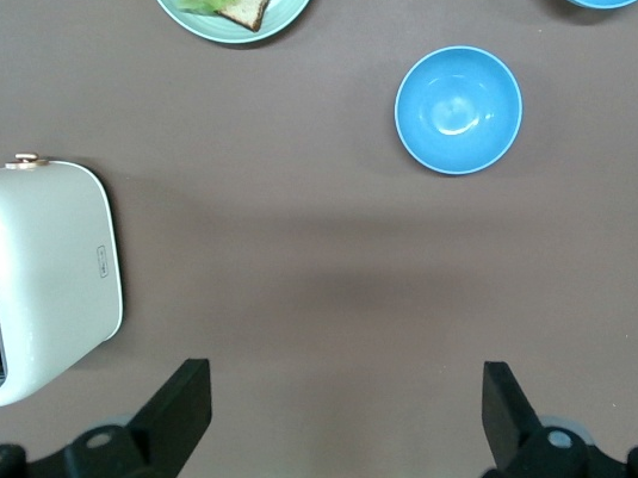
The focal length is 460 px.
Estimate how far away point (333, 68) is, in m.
0.530
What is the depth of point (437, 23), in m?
0.519
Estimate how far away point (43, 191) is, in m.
0.463
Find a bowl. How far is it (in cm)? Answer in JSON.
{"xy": [458, 99], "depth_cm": 52.3}
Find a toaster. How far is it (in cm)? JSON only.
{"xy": [57, 298], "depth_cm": 45.7}
